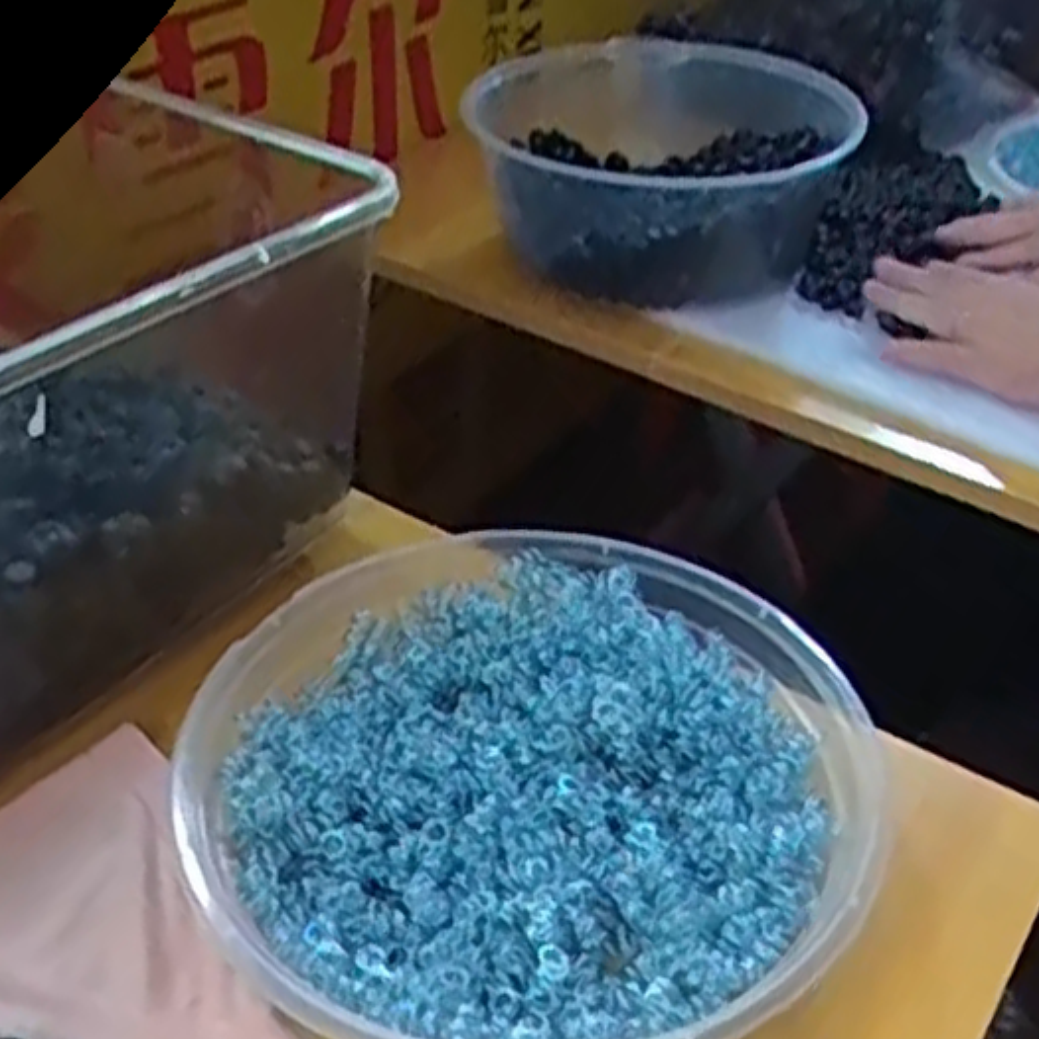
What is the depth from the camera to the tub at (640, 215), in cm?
81.0
